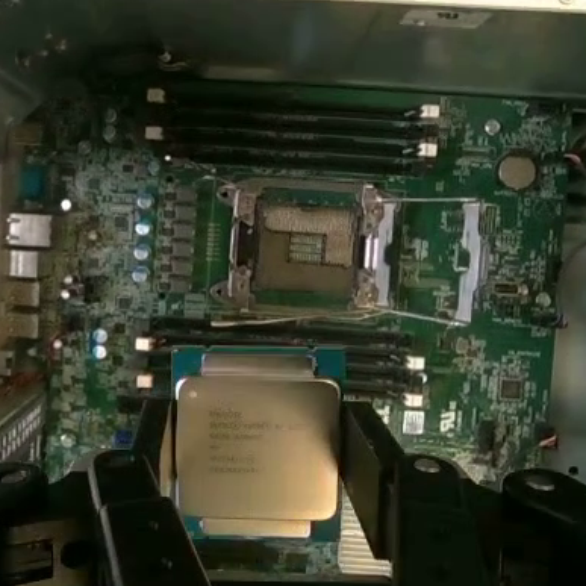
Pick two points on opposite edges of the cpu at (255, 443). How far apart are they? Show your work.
Physical size ~ 4.3 cm
Edge pixels: (254, 537), (257, 349)
Size in pixels = sqrt((257 - 254)**2 + (537 - 349)**2) = 188 px
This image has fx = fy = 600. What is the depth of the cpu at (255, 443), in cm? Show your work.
Distance = focal length * physical size / size in pixels = 600 * 4.3 / 188 = 13.7 cm
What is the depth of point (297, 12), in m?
0.231
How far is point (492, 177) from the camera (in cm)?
33.6
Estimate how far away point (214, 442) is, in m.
0.136
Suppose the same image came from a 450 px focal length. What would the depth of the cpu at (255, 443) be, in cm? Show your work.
Distance = focal length * physical size / size in pixels = 450 * 4.3 / 188 = 10.3 cm
